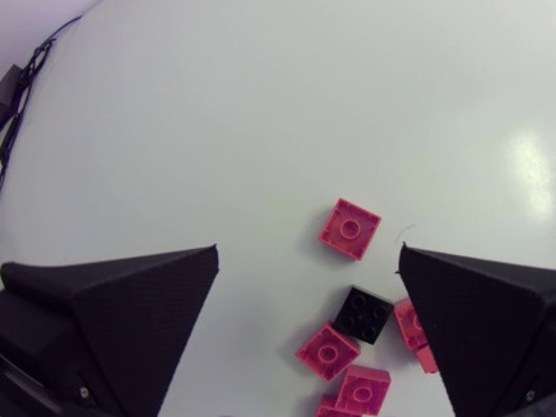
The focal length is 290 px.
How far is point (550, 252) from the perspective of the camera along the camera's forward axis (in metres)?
0.156

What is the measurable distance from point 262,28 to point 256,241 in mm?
215

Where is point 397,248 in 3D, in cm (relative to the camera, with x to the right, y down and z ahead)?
(8.4, 3.0, 19.5)

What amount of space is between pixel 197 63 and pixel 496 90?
300 millimetres

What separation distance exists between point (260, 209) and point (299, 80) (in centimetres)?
11.9

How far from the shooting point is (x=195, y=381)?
0.220 m

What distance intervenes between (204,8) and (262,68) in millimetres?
149

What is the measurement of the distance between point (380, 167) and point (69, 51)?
57.6 cm

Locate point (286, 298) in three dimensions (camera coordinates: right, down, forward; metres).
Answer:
(0.006, 0.067, 0.211)

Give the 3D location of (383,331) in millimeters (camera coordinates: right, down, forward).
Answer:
(73, 91, 188)

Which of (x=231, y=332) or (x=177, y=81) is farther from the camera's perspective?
(x=177, y=81)

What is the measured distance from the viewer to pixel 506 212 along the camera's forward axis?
6.84 inches

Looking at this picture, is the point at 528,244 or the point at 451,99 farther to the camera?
the point at 451,99

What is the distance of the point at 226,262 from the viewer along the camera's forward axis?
229 millimetres

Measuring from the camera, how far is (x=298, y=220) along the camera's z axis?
21.9cm

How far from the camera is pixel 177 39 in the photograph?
0.972ft

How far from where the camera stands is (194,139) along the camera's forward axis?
25.9 cm

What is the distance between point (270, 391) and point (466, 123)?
10.56 inches

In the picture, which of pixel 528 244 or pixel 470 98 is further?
pixel 470 98

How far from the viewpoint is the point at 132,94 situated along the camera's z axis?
298 millimetres

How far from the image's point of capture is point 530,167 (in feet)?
0.559
